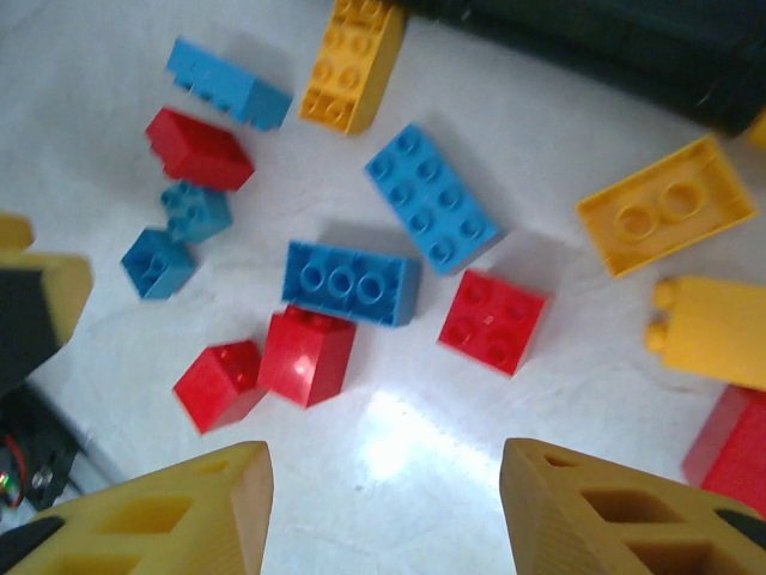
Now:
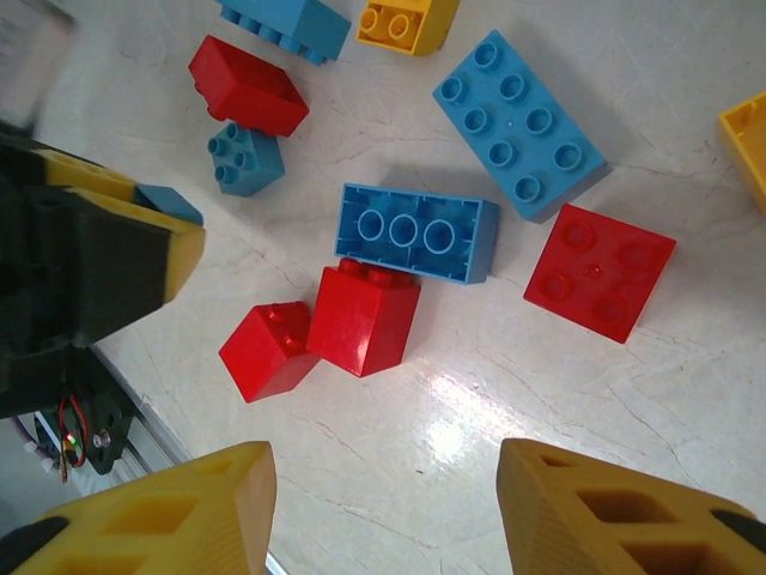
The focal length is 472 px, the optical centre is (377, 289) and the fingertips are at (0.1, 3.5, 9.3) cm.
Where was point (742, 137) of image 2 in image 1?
[589, 222]
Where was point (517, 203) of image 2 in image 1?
[433, 262]
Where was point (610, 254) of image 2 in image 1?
[499, 308]
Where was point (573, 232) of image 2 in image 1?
[474, 291]
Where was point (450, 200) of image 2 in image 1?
[379, 258]
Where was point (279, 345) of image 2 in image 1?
[231, 381]
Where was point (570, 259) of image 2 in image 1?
[471, 311]
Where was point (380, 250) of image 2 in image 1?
[320, 299]
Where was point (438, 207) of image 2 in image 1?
[369, 263]
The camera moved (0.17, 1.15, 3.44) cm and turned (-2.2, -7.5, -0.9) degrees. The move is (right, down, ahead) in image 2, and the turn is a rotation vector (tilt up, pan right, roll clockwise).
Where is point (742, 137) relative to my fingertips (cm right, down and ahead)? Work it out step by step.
Same point in image 1: (589, 222)
Lens distortion: small
Corrected for the turn = (589, 222) rotated by (2.2, 7.5, 0.9) degrees = (671, 202)
Shift in x = 671 - 742 = -71 px
Pixels from centre = 671 - 377 = 294 px
Depth = (focal length * move right - pixels from centre * move ahead) / shift = (472 * 0.17 - 294 * 3.44) / (-71) = (80.24 - 1011.36) / (-71) = -931.12 / (-71) = 13.1 cm
Right of the camera ≈ 10.3 cm
Down from the camera ≈ -4.3 cm
Offset = (right, down, depth) - fingertips = (10.3, -4.3, 13.1) - (0.1, 3.5, 9.3) = (10.2, -7.8, 3.8) cm
Between the fingers? no
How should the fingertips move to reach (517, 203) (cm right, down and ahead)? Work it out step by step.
Same point in image 1: (433, 262)
Lens distortion: small
Corrected for the turn = (433, 262) rotated by (2.2, 7.5, 0.9) degrees = (498, 244)
Shift in y = 244 - 203 = 41 px
Pixels from centre = 244 - 289 = -45 px
Depth = (focal length * move down - pixels from centre * move ahead) / shift = (472 * 1.15 - (-45) * 3.44) / 41 = (542.8 - (-154.8)) / 41 = 697.6 / 41 = 17.0 cm
Right of the camera = (x - centre x) * depth / focal length = (517 - 377) * 17.0 / 472 = 5.0 cm
Down from the camera = (y - centre y) * depth / focal length = (203 - 289) * 17.0 / 472 = -3.1 cm
Offset = (right, down, depth) - fingertips = (5.0, -3.1, 17.0) - (0.1, 3.5, 9.3) = (4.9, -6.6, 7.7) cm
Between the fingers? no
